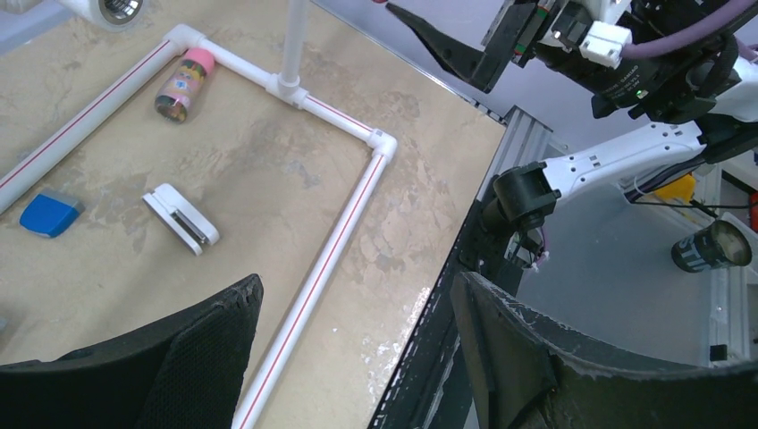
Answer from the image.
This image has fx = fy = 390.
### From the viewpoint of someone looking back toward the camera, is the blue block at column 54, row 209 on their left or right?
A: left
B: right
B

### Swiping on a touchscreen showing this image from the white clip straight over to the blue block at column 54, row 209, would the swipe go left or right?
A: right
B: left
B

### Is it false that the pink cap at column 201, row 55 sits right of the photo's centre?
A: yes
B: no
A

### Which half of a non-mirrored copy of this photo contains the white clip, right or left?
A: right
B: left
B

